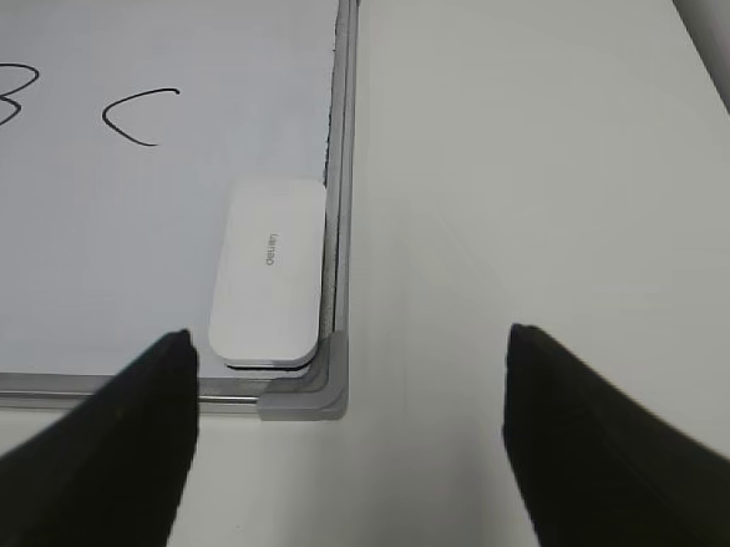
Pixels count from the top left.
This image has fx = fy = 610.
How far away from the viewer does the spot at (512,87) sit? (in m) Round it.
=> ~0.49 m.
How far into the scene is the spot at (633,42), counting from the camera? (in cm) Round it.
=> ~53 cm.
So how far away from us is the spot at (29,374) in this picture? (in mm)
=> ~346 mm.
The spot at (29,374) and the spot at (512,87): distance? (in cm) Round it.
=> ~40 cm.
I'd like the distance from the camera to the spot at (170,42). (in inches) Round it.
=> ~21 in.
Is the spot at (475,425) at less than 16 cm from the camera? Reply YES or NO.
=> NO.
